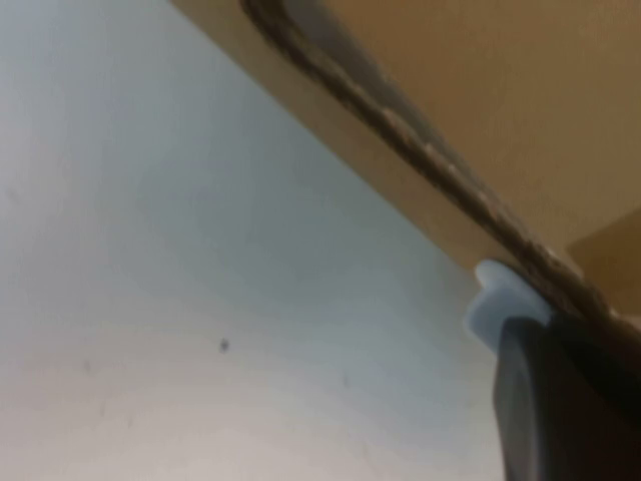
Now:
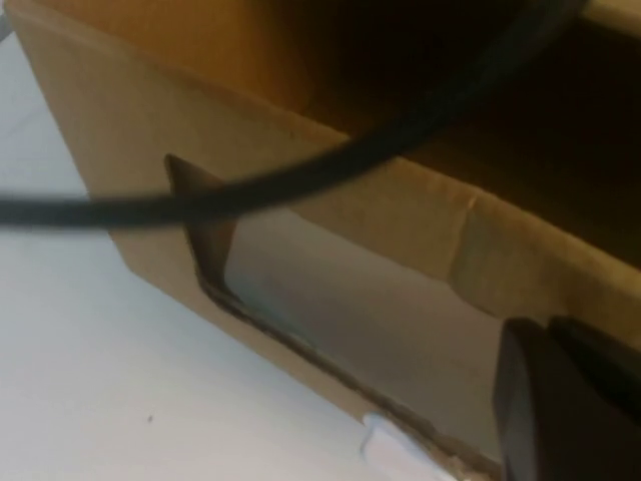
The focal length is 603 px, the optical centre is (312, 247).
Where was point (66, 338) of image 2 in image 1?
out of view
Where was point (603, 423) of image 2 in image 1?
on the gripper
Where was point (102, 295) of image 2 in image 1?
out of view
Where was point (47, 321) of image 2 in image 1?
out of view
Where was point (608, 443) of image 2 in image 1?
on the gripper
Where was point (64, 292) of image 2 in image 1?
out of view
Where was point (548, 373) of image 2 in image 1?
on the gripper
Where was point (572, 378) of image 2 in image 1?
on the gripper
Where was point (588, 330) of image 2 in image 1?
on the gripper
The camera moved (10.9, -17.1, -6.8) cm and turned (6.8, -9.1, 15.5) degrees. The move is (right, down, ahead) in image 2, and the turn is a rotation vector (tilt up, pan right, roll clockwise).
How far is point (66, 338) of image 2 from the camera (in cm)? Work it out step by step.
Match in image 1: out of view, so can't triangulate
Depth by eye ≈ 44.6 cm
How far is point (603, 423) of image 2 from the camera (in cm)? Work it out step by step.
Match in image 1: it moves with the camera, so can't triangulate
Depth by eye ≈ 4.8 cm
